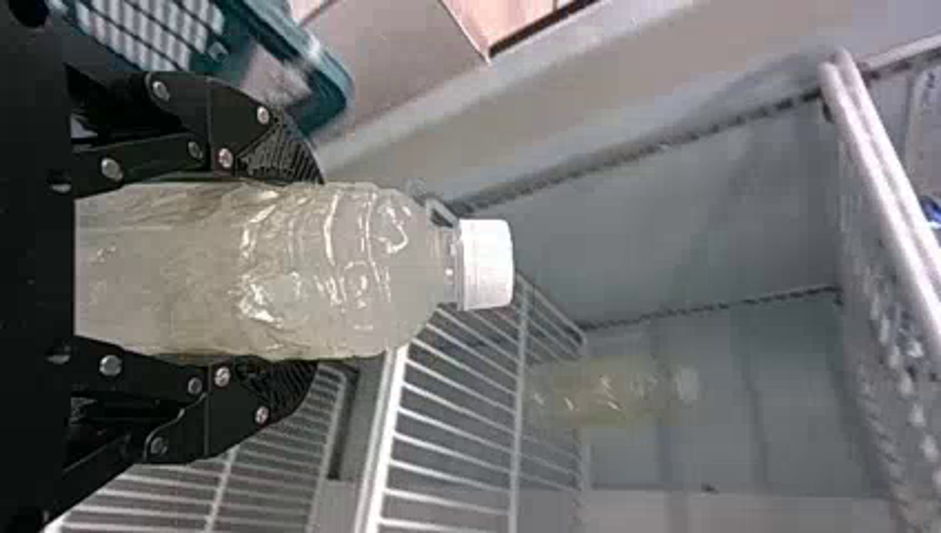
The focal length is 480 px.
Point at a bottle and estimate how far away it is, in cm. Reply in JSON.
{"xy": [305, 272], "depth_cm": 14.0}
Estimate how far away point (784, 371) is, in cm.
50.7
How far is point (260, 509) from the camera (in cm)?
69.9
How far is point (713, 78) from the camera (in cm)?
29.3
